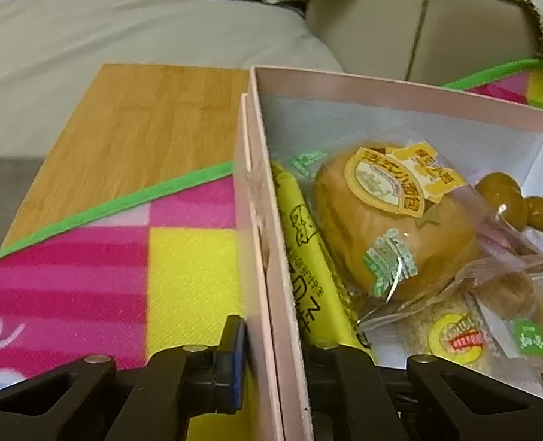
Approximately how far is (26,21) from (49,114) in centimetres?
33.2

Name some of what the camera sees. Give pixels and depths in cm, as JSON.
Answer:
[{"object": "box", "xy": [405, 94], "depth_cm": 21.9}, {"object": "sofa", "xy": [15, 64], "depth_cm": 49.6}]

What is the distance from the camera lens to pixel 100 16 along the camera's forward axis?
2.136 ft

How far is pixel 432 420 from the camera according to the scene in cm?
7.5

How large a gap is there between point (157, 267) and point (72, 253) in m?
0.040

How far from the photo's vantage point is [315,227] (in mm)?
165

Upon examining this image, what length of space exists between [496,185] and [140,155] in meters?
0.208

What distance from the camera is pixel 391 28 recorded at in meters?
0.450

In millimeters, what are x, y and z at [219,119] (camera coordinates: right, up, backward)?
(-37, 72, -315)

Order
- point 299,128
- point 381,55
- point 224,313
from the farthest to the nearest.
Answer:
point 381,55, point 299,128, point 224,313

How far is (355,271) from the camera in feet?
0.489

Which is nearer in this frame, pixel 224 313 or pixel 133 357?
pixel 133 357

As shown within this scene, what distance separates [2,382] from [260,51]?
58.0 cm

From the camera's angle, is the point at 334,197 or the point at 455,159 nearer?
the point at 334,197

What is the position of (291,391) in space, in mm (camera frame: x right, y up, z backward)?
(4, -36, -90)

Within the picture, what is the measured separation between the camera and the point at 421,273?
0.144 metres

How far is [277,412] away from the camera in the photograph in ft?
0.298

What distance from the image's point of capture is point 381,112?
223 mm
